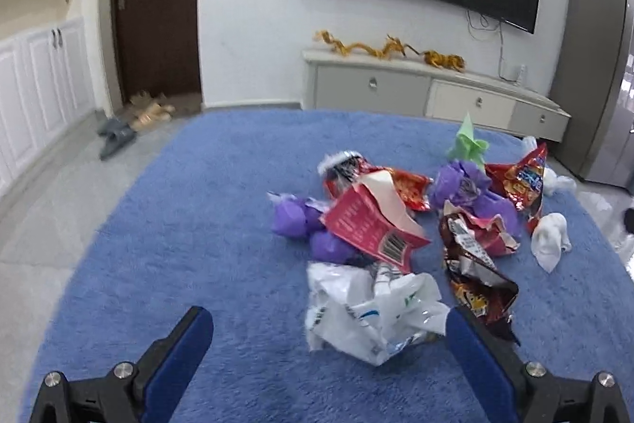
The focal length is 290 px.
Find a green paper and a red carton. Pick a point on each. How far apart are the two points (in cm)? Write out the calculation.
Green paper: pixel (467, 142), depth ~ 28.3 cm
Red carton: pixel (372, 227), depth ~ 19.4 cm
Gap across the image ~ 15.2 cm
Depth gap = 28.3 - 19.4 = 8.9 cm
Straight-line distance = sqrt(gap across the image**2 + depth gap**2) = sqrt(15.2**2 + 8.9**2) = 17.6 cm
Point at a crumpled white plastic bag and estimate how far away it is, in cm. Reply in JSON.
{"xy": [372, 308], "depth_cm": 14.2}
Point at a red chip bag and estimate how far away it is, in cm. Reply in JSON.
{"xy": [519, 180], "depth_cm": 25.4}
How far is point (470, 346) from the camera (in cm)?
8.5
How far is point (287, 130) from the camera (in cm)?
37.8
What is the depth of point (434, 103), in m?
1.381
